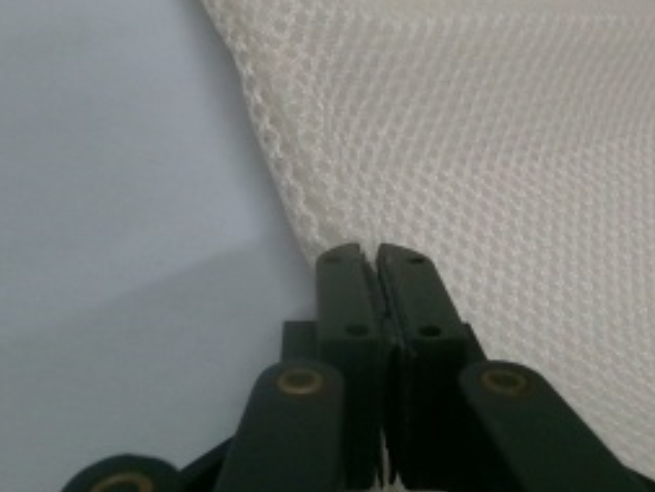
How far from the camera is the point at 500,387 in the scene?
0.068 m

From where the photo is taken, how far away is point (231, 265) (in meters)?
0.132

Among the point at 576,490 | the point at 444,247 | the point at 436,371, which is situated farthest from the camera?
the point at 444,247

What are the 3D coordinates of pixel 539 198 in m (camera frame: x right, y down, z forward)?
(0.057, -0.013, 0.153)

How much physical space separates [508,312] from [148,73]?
0.345 ft

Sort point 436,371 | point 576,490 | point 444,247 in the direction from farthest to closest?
point 444,247 > point 436,371 > point 576,490

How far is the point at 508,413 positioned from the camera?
2.52 inches

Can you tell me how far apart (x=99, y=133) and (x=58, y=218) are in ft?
0.076

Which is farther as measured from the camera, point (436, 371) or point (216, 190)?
point (216, 190)

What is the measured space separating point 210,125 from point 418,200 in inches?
2.22

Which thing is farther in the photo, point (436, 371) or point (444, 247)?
point (444, 247)

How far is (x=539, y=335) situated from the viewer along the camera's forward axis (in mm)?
129

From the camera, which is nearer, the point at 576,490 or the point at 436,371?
the point at 576,490

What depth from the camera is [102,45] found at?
0.139 meters

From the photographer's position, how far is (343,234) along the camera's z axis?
0.106m

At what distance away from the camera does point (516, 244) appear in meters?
0.139

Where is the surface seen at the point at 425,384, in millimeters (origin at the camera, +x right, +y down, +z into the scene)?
(13, 19, 75)

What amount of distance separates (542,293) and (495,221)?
0.021 meters

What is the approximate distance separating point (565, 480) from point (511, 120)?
119mm

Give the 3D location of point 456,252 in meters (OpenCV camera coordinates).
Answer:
(0.030, 0.002, 0.130)

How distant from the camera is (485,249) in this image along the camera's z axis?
0.438 ft

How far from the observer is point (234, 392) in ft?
0.403

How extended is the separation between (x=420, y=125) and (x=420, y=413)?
8.3 centimetres
